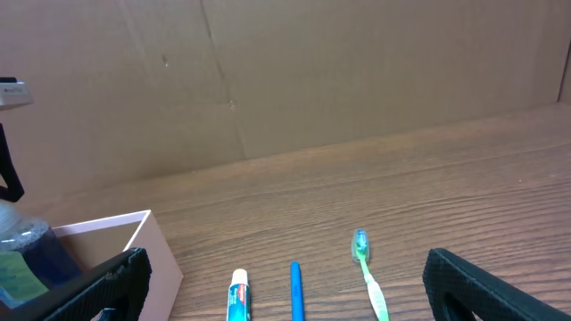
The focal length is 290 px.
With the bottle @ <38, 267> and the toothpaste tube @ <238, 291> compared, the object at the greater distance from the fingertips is the bottle.
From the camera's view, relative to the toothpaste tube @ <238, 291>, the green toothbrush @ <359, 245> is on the right.
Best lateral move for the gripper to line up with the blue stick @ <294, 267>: right.
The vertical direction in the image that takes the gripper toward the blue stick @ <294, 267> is down.
